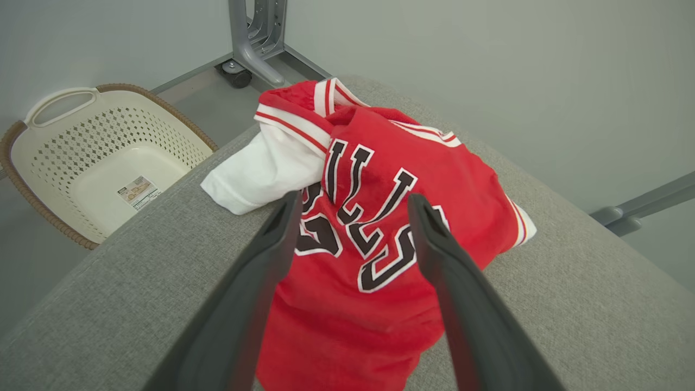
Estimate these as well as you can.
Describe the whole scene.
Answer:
A crumpled red jersey with white trim and black-and-white lettering lies on a grey, textured surface between two dark gripper fingers. A cream perforated basket with a brown rim sits to the left, below the surface. Pale panels and grey metal supports, one with a caster wheel, are in the background.
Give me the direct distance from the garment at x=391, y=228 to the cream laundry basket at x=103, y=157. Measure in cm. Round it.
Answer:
64 centimetres.
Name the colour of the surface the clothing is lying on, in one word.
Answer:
Grey
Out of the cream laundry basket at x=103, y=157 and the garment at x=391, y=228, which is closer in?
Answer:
The garment.
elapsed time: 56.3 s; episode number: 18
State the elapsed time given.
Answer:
56.3 s
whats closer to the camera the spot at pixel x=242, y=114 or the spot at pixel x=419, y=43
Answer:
The spot at pixel x=419, y=43.
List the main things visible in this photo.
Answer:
Red jersey, cream basket, grey surface, metal legs, gripper fingers
